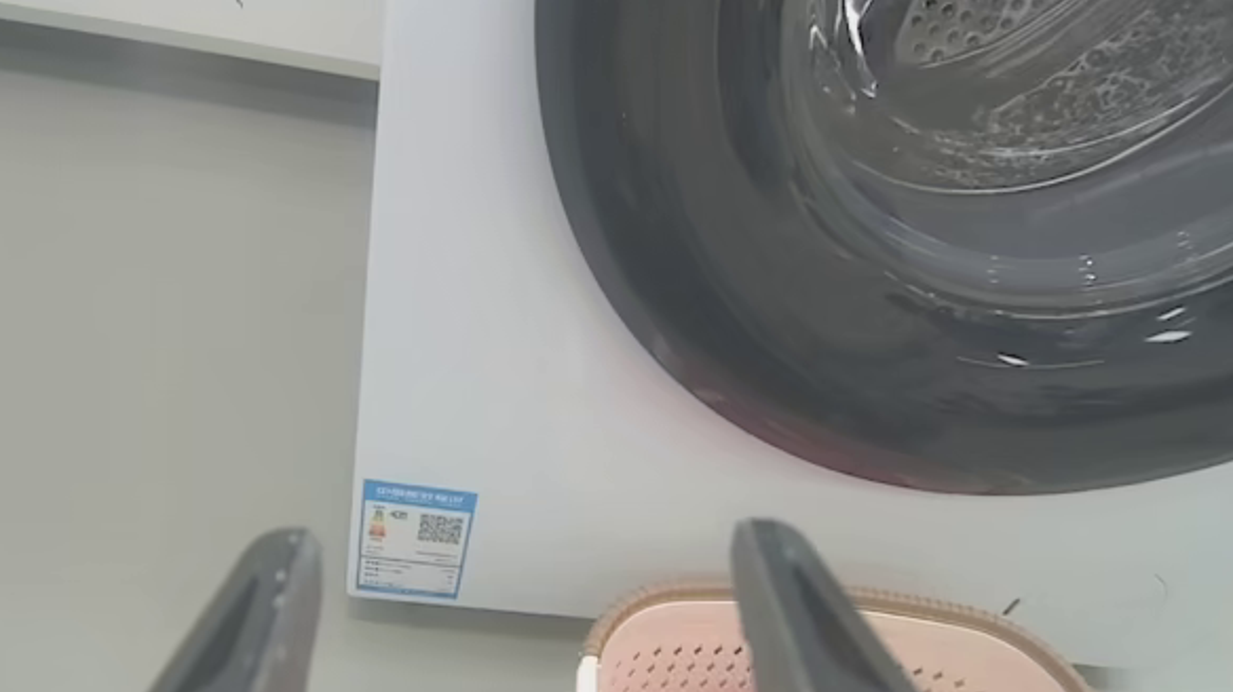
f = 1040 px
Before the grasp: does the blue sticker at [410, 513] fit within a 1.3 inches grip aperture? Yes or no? No.
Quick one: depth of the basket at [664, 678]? 25.1 inches.
